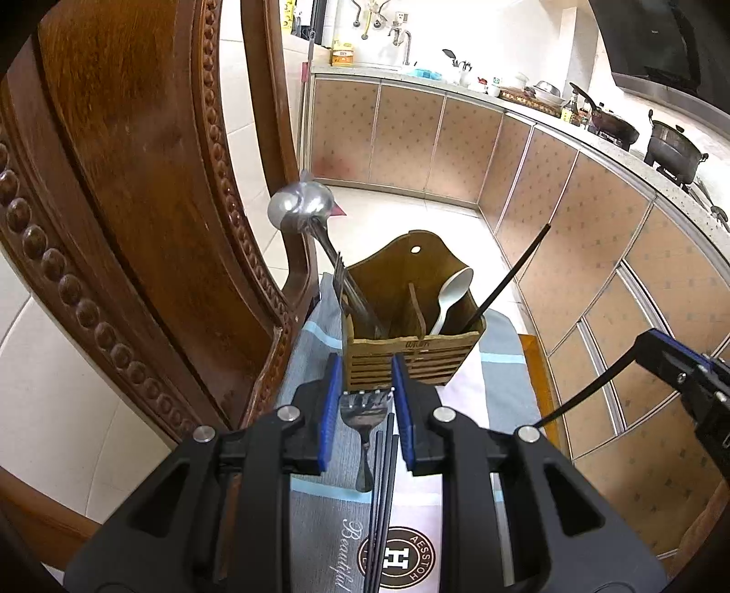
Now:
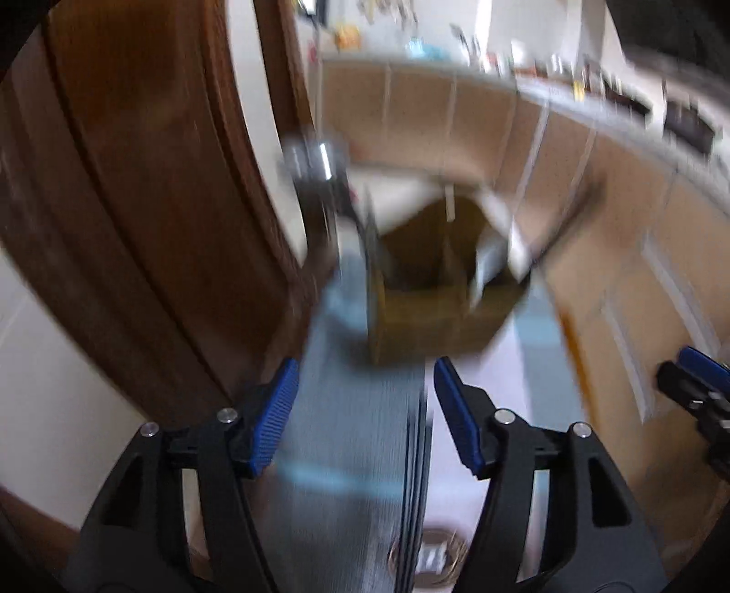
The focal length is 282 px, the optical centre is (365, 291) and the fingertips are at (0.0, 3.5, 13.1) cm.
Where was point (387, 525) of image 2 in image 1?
[357, 526]
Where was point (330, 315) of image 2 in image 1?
[310, 338]
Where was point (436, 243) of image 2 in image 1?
[402, 274]
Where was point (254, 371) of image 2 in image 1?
[243, 389]
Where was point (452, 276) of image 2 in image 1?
[416, 305]
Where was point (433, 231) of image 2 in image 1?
[400, 263]
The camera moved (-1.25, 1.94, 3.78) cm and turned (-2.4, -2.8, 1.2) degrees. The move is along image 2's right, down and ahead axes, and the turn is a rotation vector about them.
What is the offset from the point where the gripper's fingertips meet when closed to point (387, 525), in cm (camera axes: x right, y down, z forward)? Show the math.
Match in image 1: (357, 526)
Lens distortion: too large to triangulate
Estimated depth: about 19.3 cm
Right of the camera: about 2.0 cm
Down from the camera: about 21.7 cm
From the fingertips = (right, down, depth) - fingertips = (2.0, 21.7, 19.3) - (0.0, 3.5, 13.1) = (2.0, 18.2, 6.2) cm
Between the fingers? no
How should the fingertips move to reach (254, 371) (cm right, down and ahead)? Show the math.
Match in image 1: (243, 389)
Lens distortion: too large to triangulate
Estimated depth: about 20.2 cm
Right of the camera: about -8.7 cm
Down from the camera: about 6.3 cm
From the fingertips = (right, down, depth) - fingertips = (-8.7, 6.3, 20.2) - (0.0, 3.5, 13.1) = (-8.7, 2.8, 7.1) cm
Between the fingers? no
